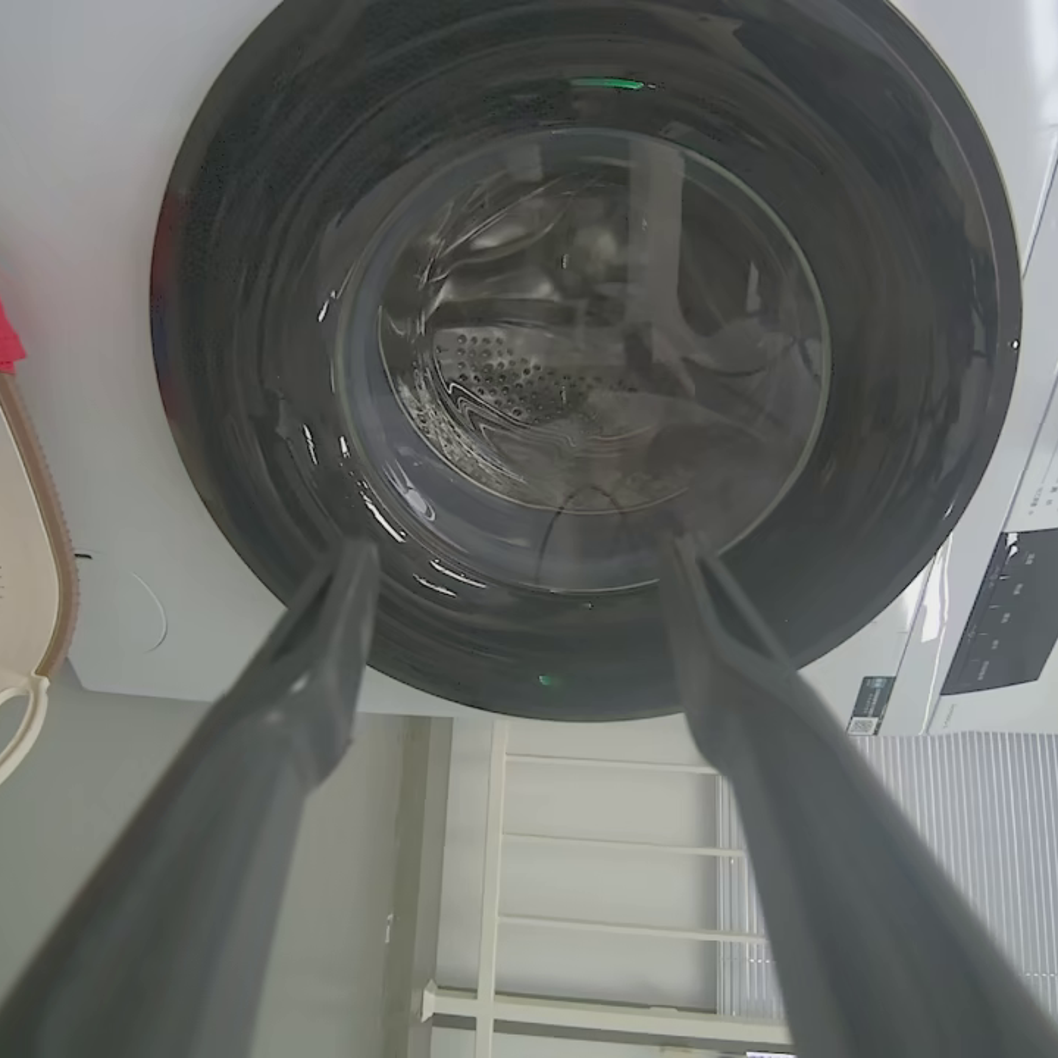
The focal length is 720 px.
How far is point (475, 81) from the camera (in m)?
0.35
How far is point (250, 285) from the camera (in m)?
0.40
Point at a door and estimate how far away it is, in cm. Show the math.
Location: (231, 369)
Edge pixels: (157, 360), (1016, 360)
Size in pixels = 1016 - 157 = 859 px
Physical size ≈ 48.6 cm
Depth = focal length * physical size / size in pixels = 720 * 48.6 / 859 = 40.7 cm
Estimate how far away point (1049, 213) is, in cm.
37.4
